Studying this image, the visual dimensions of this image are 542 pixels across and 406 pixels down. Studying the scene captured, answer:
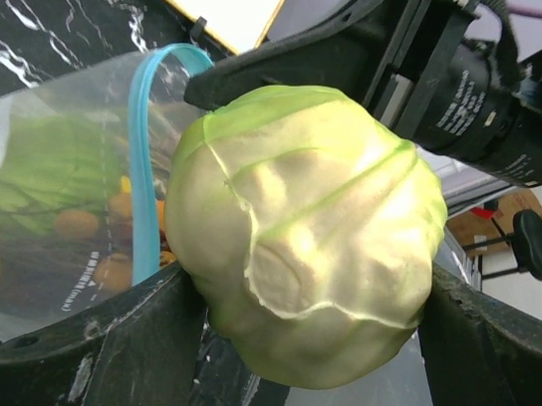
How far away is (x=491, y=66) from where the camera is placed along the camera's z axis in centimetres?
20.3

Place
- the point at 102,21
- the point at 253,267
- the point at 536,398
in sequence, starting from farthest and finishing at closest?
the point at 102,21, the point at 253,267, the point at 536,398

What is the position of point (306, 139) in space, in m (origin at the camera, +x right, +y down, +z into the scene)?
(0.009, -0.015, 0.105)

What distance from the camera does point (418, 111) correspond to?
193 mm

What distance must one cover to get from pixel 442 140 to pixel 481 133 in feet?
0.07

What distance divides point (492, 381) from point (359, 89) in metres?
0.15

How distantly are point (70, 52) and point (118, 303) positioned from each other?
0.45 m

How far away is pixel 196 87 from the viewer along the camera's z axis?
0.20 metres

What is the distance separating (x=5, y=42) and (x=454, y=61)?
0.42m

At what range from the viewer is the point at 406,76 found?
0.638ft

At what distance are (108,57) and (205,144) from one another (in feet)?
1.50

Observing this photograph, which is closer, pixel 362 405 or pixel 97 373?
pixel 97 373

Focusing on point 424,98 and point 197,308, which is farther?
point 424,98

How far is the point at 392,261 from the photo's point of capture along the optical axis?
0.10 m

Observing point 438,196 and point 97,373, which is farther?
point 438,196

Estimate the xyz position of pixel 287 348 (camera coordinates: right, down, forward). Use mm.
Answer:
(4, 35, 104)

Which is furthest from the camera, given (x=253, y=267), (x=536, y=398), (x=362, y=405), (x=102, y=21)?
(x=362, y=405)

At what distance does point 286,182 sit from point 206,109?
0.12 meters

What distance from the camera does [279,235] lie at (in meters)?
0.10

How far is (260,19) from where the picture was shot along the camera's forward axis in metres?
0.63

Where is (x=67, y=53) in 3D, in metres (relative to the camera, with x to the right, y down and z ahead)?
(-0.211, -0.157, 0.473)

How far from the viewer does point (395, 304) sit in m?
0.10

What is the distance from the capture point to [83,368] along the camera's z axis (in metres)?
0.07
